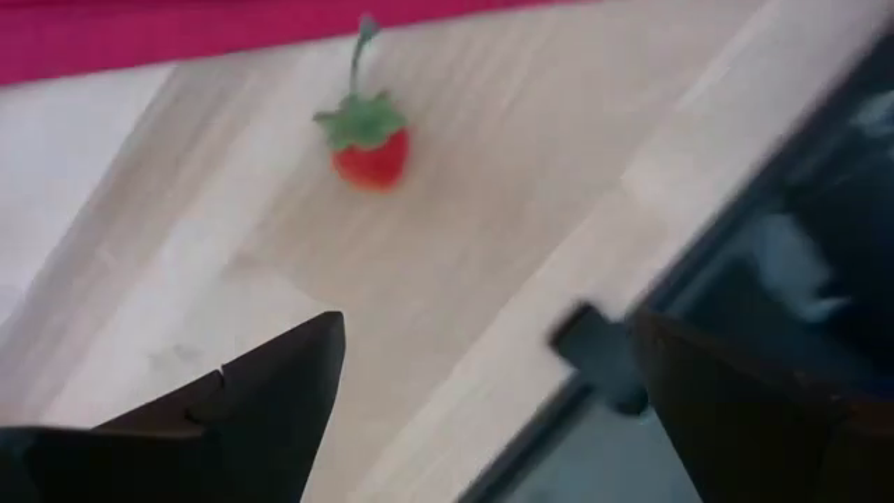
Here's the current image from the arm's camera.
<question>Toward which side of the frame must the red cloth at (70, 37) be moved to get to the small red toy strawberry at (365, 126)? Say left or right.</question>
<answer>right</answer>
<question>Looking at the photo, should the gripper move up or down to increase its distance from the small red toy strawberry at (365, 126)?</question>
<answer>down</answer>
